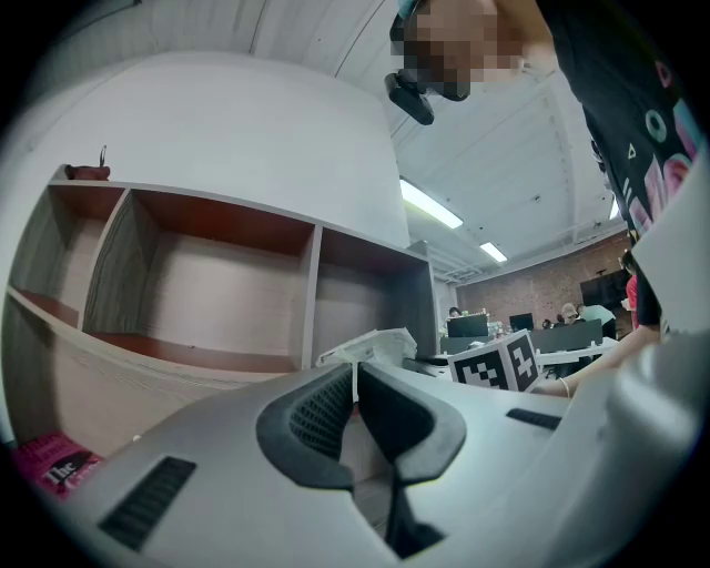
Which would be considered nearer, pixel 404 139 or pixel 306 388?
pixel 306 388

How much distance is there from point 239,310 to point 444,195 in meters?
3.120

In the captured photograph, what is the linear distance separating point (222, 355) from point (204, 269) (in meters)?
0.165

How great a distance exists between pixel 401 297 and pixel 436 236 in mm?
3720

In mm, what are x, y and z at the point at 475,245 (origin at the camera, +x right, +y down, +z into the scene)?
(3067, -938, 3702)

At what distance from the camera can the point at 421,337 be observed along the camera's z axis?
0.349 meters

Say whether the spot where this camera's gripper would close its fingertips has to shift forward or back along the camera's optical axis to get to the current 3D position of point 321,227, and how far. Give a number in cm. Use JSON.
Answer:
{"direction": "forward", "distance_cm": 14.2}

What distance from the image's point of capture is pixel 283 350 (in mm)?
291

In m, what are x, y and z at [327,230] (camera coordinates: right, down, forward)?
(-0.044, -0.084, 0.261)

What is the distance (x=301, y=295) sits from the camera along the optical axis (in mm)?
259

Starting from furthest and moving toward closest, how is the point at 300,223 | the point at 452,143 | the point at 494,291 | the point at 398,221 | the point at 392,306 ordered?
the point at 494,291 → the point at 452,143 → the point at 398,221 → the point at 392,306 → the point at 300,223

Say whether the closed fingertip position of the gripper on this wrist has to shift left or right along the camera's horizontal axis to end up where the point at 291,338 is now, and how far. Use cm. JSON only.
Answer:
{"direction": "left", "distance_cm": 12.2}

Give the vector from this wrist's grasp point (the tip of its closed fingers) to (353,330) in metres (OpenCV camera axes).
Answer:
(-0.012, 0.056, 0.266)

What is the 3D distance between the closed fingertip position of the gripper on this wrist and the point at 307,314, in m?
0.134

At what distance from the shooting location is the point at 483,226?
9.966 feet

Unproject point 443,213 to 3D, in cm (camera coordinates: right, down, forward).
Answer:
(122.8, -96.3, 209.0)

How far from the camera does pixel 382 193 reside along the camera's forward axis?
1.910 ft

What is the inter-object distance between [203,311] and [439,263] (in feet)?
17.227

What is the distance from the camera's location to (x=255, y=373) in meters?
0.159

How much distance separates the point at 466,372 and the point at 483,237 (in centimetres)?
451.0

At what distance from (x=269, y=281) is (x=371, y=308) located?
244 mm

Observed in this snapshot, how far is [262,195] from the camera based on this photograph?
0.351m

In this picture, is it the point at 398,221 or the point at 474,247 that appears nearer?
the point at 398,221

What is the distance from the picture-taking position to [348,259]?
0.361 meters

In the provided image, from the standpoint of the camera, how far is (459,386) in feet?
0.210

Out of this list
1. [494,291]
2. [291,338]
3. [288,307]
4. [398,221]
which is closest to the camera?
[291,338]
